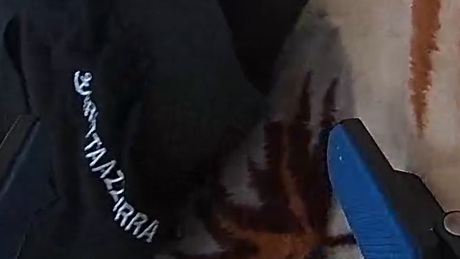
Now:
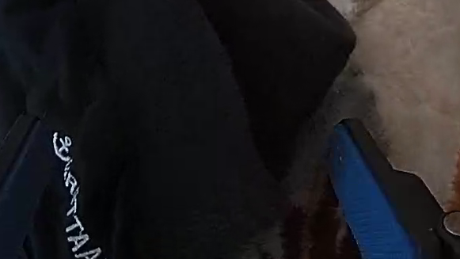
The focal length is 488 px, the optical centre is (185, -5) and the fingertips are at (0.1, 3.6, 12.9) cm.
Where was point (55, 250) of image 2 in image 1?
[74, 172]
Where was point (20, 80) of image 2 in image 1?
[46, 37]
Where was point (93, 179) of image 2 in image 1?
[109, 104]
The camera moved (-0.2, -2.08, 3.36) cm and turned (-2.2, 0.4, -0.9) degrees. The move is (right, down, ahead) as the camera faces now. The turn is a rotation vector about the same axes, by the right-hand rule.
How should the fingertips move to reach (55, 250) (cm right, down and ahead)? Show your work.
In image 1: (74, 172)
Lens distortion: too large to triangulate
Depth by eye ≈ 12.6 cm
Right of the camera ≈ -3.9 cm
Down from the camera ≈ 7.5 cm
From the fingertips = (right, down, depth) - fingertips = (-3.9, 7.5, 12.6) - (0.1, 3.6, 12.9) = (-4.0, 3.9, -0.3) cm
Would closing now pinch that exact spot? no
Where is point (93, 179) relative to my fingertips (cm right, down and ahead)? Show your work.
In image 1: (109, 104)
Lens distortion: too large to triangulate
Depth by eye ≈ 12.1 cm
Right of the camera ≈ -2.5 cm
Down from the camera ≈ 4.9 cm
From the fingertips = (right, down, depth) - fingertips = (-2.5, 4.9, 12.1) - (0.1, 3.6, 12.9) = (-2.6, 1.3, -0.8) cm
Would closing now pinch that exact spot? maybe
